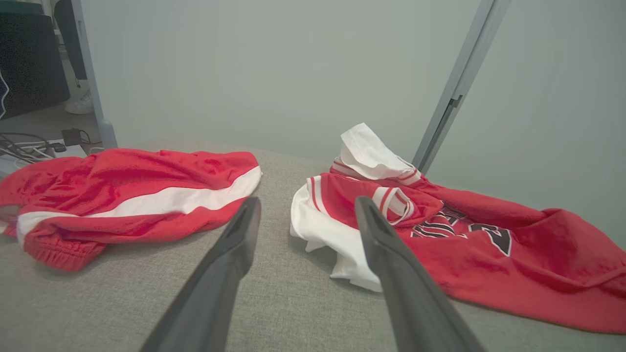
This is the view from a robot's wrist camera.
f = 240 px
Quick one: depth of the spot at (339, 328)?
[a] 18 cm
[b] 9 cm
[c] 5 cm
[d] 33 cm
a
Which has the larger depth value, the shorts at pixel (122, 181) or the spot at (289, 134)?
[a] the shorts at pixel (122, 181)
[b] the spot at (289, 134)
b
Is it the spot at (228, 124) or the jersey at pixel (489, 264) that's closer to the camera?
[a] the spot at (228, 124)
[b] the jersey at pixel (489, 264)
b
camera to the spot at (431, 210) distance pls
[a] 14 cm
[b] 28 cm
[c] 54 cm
b
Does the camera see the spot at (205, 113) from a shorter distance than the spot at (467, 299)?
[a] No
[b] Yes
a
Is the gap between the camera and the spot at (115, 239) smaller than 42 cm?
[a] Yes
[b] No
a
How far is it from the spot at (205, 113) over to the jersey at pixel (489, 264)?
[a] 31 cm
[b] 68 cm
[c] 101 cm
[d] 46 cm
b
